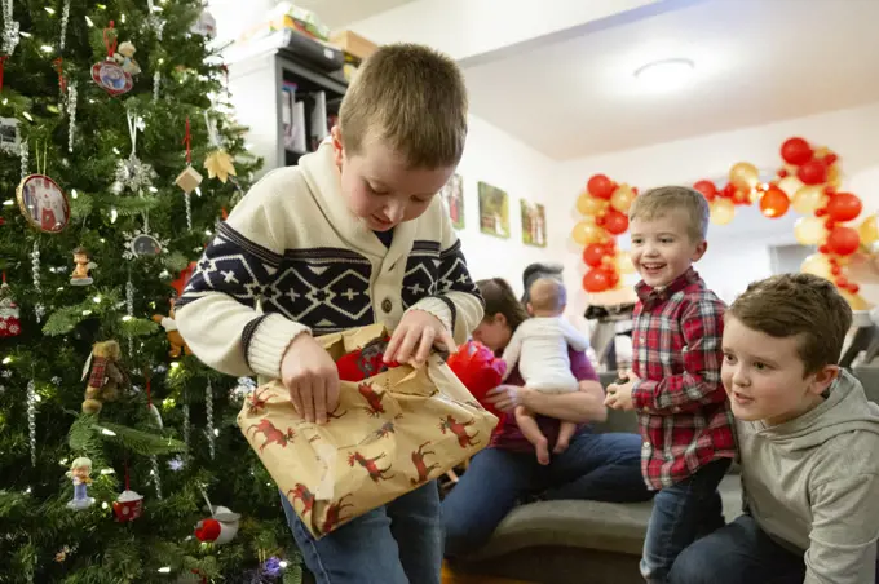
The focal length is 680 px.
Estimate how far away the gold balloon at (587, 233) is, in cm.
639.8
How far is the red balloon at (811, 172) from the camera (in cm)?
553.9
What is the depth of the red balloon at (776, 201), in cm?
556.6
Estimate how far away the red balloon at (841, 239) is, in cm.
510.5
